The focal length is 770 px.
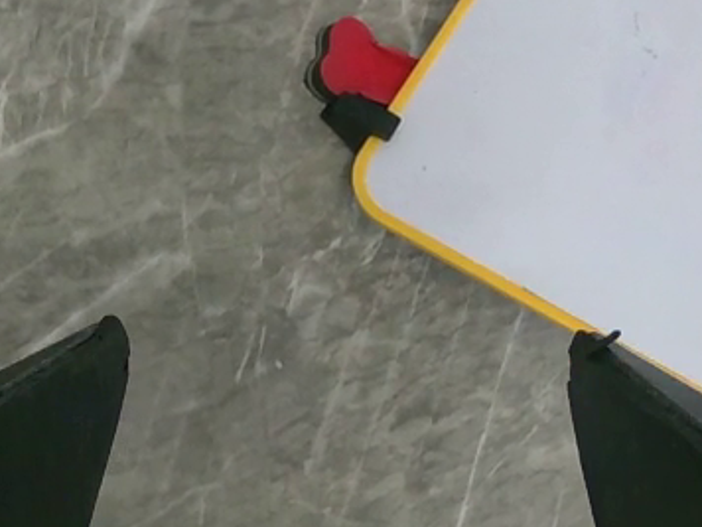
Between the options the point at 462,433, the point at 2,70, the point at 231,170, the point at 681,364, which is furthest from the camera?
the point at 462,433

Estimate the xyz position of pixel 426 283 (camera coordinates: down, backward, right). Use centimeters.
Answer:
(1.1, -42.1, 4.2)

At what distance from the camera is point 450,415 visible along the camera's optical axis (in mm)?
435

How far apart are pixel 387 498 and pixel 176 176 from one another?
205 mm

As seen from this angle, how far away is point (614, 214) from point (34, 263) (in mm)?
256

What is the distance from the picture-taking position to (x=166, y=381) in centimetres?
35.5

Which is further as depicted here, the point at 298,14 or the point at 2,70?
the point at 298,14

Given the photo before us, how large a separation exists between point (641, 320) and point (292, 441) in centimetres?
17.8

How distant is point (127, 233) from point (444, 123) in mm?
155

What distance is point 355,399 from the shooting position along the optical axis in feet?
1.328

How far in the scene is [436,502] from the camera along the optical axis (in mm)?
435

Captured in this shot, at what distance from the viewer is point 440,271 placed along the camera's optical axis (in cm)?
42.5

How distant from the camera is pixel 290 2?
0.370 m

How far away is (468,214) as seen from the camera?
1.165 feet

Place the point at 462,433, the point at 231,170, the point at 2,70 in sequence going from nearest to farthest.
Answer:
the point at 2,70
the point at 231,170
the point at 462,433

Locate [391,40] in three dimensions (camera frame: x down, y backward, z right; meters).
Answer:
(-0.116, -0.398, 0.021)

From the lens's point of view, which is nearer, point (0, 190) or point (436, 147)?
point (0, 190)

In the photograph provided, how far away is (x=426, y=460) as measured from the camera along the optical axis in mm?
430

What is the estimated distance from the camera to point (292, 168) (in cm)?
37.7

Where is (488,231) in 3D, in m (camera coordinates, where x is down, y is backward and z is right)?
(-0.015, -0.353, 0.063)

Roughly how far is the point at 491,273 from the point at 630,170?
0.085 meters

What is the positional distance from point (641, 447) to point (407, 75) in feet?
0.956

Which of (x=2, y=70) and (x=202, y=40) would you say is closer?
(x=2, y=70)
